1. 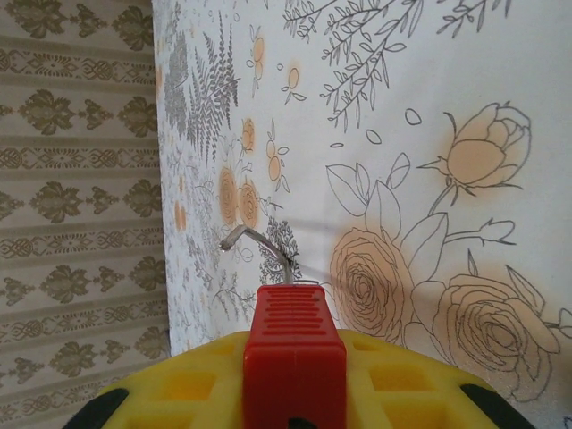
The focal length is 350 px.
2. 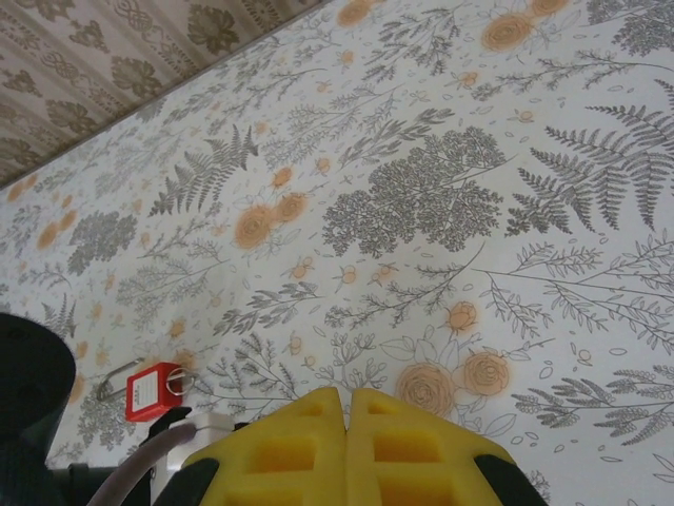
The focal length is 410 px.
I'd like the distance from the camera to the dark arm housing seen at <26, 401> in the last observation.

It's roughly 5.0 inches from the lens.

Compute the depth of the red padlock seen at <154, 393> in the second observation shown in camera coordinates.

Roughly 13.4 inches from the viewpoint.

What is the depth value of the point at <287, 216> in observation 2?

Looks like 15.0 inches.

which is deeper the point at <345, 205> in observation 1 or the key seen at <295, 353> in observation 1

The point at <345, 205> in observation 1 is the more distant one.

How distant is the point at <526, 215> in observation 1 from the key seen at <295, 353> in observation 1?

It's about 2.0 inches.

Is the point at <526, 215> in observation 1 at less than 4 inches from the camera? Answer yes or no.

yes

